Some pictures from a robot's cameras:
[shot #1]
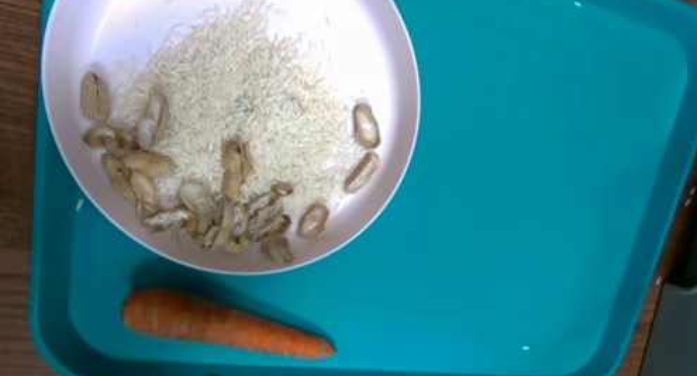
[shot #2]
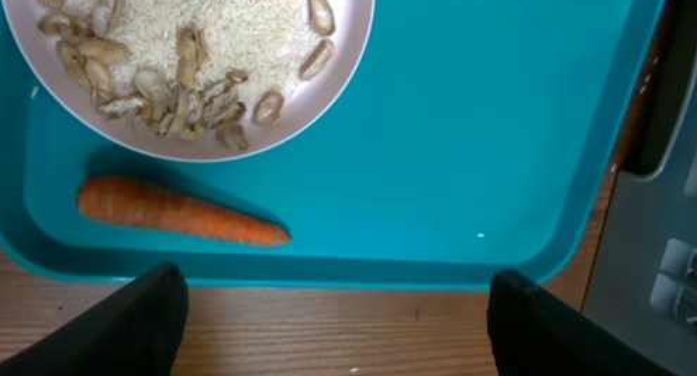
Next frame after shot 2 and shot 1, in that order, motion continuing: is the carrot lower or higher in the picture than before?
Lower.

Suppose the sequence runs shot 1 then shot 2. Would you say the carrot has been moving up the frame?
Yes.

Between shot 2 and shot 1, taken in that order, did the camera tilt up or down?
Up.

